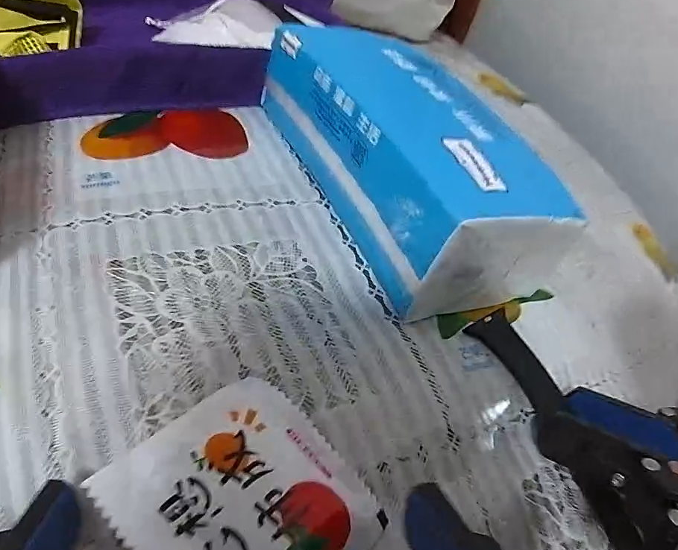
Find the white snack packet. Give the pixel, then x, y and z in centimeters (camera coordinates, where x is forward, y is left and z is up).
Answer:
(242, 516), at (10.7, 2.4, -6.4)

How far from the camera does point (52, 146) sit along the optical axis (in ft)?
0.61

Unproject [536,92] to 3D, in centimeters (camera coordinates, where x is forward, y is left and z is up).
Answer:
(60.5, -30.3, 28.1)

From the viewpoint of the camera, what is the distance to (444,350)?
17.0cm

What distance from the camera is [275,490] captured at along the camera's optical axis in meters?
0.12

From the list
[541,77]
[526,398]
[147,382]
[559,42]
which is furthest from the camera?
[541,77]

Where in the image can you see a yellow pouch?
[25,20]

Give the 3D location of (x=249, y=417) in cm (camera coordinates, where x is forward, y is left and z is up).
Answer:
(12.7, 2.6, -4.1)

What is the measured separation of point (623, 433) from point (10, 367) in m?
0.22

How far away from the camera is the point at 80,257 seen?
14.8cm

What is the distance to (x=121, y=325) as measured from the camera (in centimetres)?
13.5

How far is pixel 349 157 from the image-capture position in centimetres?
18.3

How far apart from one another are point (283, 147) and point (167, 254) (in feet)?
0.32

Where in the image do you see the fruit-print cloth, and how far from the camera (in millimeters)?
(174,262), 159 millimeters

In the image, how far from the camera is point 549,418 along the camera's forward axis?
15.5cm

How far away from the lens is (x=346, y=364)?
0.15 metres

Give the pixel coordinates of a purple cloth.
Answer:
(130,68)

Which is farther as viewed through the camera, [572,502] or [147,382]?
[572,502]

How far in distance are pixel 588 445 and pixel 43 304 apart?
0.650 ft

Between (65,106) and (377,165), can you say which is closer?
(377,165)

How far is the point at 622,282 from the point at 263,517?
0.28 metres
